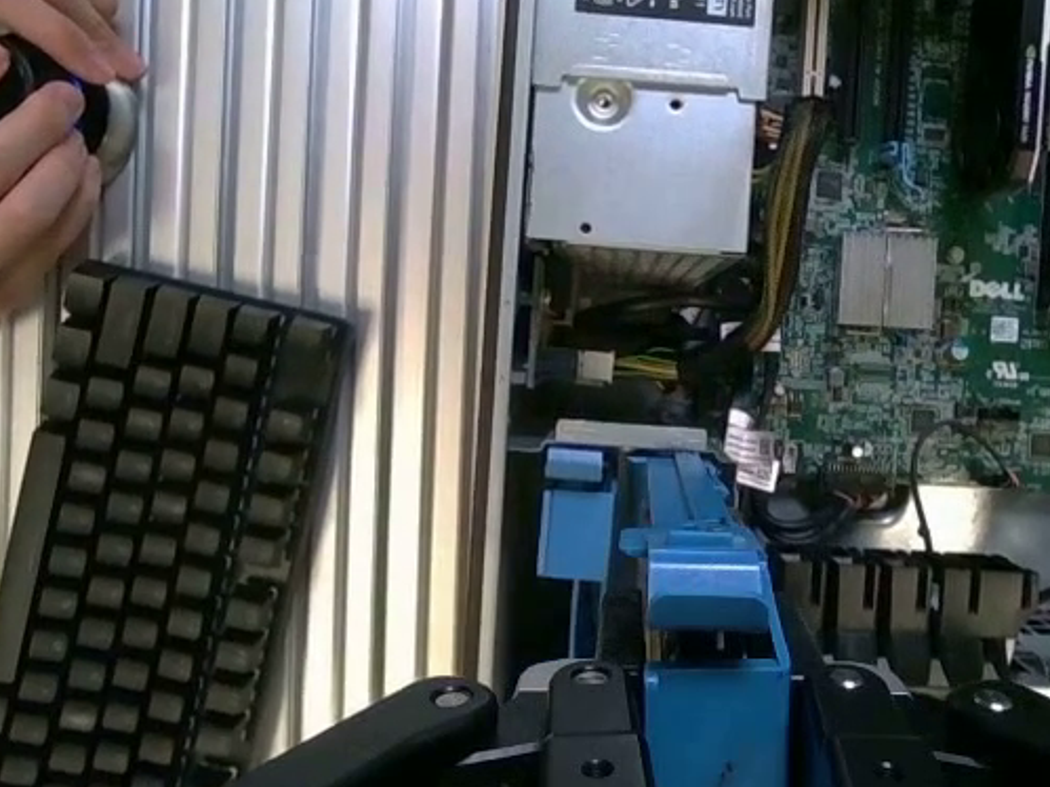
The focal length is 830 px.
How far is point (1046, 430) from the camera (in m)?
0.390
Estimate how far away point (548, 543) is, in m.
0.244
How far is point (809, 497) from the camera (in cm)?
39.7
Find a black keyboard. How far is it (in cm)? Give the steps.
Location: (177, 449)
Edges: (7, 554), (276, 616)
Span in pixels = √((276 − 7)² + (616 − 554)²) = 276 px
Actual span ≈ 12.1 cm
Depth = focal length × actual span ÷ span in pixels = 830 × 12.1 ÷ 276 = 36.4 cm
